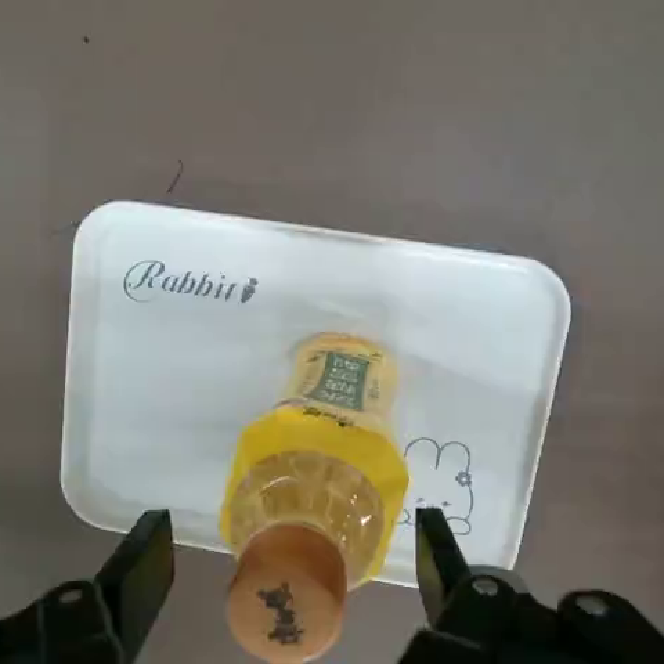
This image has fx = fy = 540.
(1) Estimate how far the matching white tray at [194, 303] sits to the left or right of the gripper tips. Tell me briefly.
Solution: It's 77 mm to the left.
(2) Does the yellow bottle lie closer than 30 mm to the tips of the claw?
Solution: yes
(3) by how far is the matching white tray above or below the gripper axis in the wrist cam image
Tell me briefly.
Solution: Move 52 mm up.
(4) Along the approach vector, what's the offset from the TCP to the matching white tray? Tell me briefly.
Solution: 194 mm.
